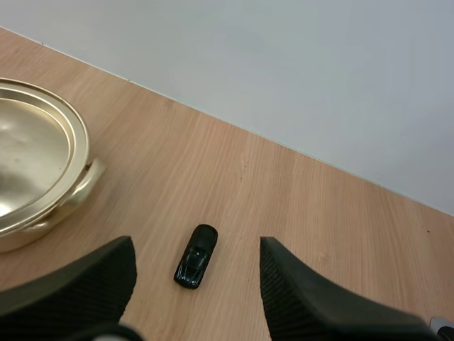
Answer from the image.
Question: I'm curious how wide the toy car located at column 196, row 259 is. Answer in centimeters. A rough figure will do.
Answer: 3 cm.

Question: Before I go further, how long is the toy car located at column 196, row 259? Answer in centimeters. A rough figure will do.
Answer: 7 cm.

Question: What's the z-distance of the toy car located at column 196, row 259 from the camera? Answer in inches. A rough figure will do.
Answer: 11 in.

